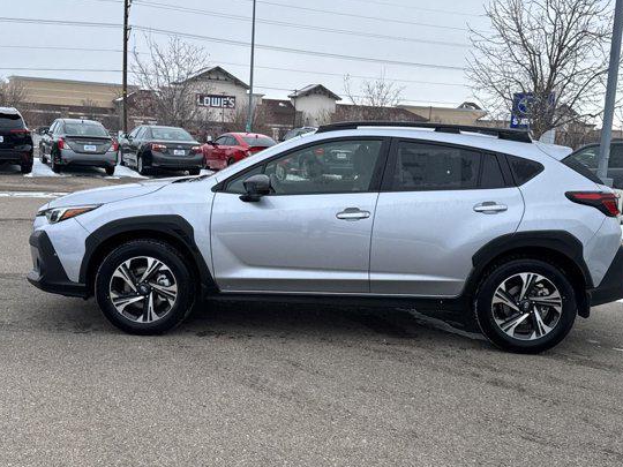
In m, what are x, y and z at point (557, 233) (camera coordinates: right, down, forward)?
(1.84, 0.00, 4.99)

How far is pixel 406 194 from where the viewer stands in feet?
16.6

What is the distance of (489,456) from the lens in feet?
11.3

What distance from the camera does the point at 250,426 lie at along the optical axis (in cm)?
367

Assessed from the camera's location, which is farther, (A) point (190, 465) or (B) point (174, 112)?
(B) point (174, 112)

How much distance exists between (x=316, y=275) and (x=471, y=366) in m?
1.32

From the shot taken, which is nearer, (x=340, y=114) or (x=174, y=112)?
(x=174, y=112)

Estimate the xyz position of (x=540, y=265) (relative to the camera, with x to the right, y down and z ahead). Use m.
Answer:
(1.73, 0.24, 5.04)

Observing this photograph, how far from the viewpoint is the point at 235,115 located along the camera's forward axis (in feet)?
190

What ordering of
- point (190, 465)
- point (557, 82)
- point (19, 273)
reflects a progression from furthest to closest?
point (557, 82) → point (19, 273) → point (190, 465)

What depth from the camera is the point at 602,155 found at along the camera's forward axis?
1016cm

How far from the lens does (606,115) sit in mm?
10097

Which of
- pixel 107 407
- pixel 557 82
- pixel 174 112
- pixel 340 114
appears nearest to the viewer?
pixel 107 407

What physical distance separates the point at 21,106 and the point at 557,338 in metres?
71.9

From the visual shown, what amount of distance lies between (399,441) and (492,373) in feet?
4.67

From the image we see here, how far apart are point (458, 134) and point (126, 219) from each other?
2691 millimetres

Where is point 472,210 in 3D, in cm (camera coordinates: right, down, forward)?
(121, -17, 502)

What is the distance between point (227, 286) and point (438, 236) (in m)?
1.66

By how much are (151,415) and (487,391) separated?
215cm

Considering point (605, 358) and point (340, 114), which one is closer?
point (605, 358)

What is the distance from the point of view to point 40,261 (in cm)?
521

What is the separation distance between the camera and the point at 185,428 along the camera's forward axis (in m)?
3.60

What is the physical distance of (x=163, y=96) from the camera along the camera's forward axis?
131 feet
